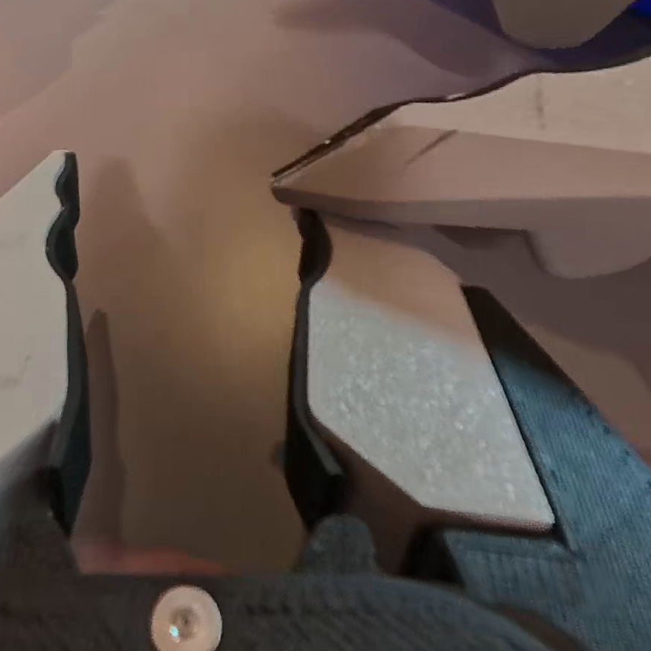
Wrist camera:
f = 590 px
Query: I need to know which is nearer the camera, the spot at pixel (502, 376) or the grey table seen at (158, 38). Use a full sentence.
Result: Checking the spot at pixel (502, 376) against the grey table seen at (158, 38), the one with less depth is the spot at pixel (502, 376).
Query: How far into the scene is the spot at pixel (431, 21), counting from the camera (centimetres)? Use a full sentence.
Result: The camera sees the spot at pixel (431, 21) at a depth of 22.9 cm.
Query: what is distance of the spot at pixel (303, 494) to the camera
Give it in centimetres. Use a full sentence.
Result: The spot at pixel (303, 494) appears at a camera distance of 8.6 cm.
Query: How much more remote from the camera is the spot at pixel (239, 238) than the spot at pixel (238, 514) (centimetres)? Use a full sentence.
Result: Relative to the spot at pixel (238, 514), the spot at pixel (239, 238) is further back by 2.7 cm.
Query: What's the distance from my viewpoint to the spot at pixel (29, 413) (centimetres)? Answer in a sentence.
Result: The distance from the camera to the spot at pixel (29, 413) comes out to 6.9 cm.
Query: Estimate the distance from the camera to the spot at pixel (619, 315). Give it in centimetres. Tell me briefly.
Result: The spot at pixel (619, 315) sits 19.2 cm from the camera.
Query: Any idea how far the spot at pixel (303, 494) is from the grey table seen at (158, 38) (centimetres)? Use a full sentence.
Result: The distance from the spot at pixel (303, 494) to the grey table seen at (158, 38) is 19.9 cm.
